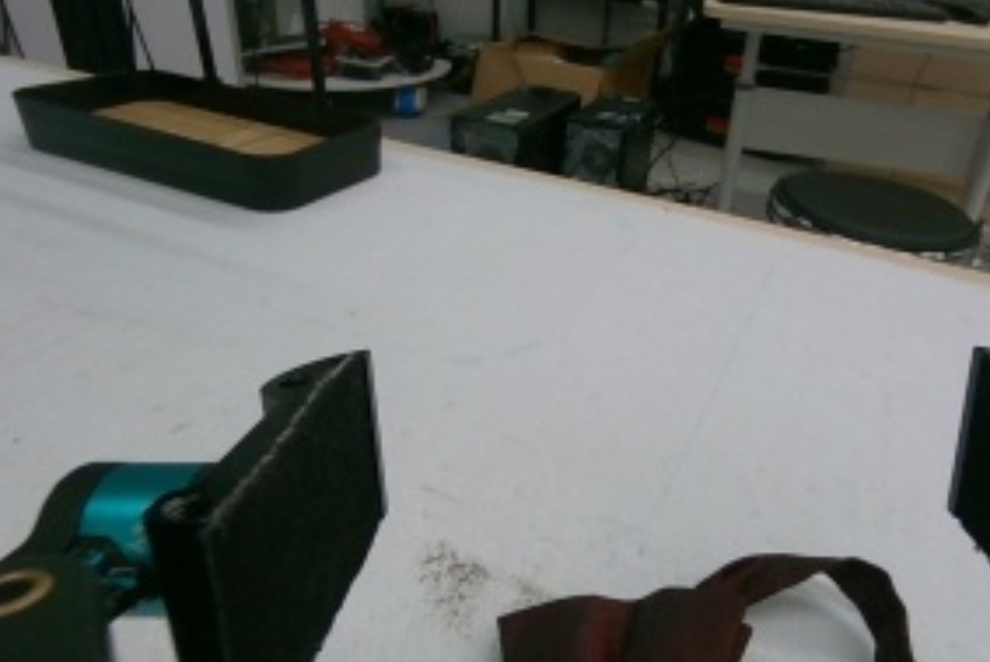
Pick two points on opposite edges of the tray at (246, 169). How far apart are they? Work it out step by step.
Physical size ≈ 20.4 cm
Opposite edges: (17, 103), (374, 172)
Size in the image = √((374 − 17)² + (172 − 103)²) = 364 px
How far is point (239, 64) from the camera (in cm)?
260.3
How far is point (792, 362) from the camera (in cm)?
30.9
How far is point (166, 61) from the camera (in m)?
2.284
